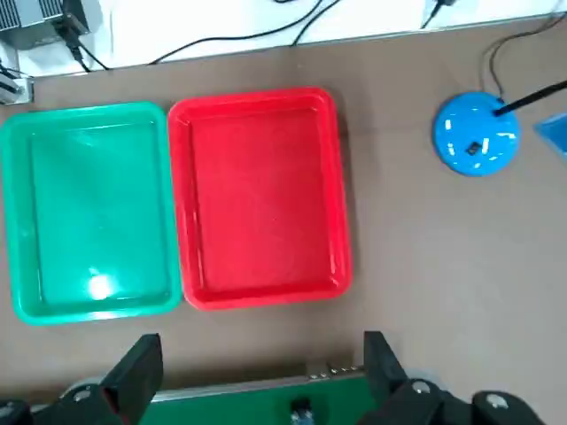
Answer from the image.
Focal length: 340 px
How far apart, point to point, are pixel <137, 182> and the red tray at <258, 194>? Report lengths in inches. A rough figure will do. approx. 8 inches
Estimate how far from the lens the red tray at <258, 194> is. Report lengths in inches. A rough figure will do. approx. 22 inches
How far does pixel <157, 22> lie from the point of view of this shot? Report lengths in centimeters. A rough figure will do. approx. 57 centimeters
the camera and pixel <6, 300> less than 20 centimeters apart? no
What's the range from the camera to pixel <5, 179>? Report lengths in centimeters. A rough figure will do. approx. 53 centimeters
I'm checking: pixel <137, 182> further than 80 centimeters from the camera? no
